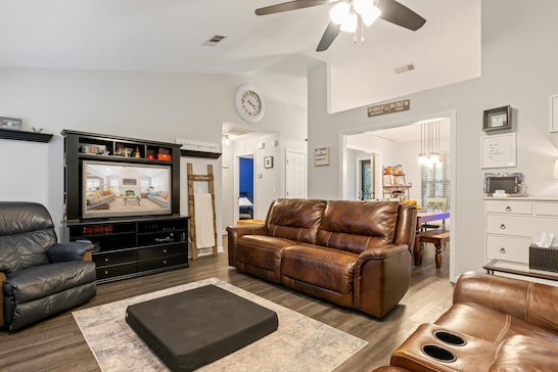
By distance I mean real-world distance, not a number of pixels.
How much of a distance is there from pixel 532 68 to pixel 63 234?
588cm

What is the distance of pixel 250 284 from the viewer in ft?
11.0

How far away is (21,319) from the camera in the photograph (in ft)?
6.95

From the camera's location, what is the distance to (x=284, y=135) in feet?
22.3

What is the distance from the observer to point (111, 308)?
2.58 meters

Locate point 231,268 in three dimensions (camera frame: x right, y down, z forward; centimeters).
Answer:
(-71, 122, 410)

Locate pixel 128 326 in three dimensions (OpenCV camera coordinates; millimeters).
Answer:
(-1234, 1151, 2227)

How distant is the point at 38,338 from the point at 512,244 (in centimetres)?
434

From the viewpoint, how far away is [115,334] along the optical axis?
211cm

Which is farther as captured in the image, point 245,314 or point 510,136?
point 510,136

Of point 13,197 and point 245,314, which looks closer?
point 245,314

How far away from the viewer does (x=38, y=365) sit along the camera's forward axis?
174cm

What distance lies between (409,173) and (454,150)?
244 inches

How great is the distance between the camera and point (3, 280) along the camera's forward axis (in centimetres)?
215

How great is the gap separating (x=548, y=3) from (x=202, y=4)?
142 inches

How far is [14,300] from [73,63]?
9.43 feet

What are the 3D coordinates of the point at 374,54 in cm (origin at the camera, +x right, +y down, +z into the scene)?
(150, -206, 461)

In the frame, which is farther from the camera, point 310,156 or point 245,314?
point 310,156

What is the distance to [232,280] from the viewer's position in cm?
352

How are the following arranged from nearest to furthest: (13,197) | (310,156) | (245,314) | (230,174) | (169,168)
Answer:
1. (245,314)
2. (13,197)
3. (169,168)
4. (310,156)
5. (230,174)

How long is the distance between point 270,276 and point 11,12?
11.3ft

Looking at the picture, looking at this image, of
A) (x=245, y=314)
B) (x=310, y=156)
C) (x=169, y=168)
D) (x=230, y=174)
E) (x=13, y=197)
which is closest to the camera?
(x=245, y=314)

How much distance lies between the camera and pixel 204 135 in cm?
508
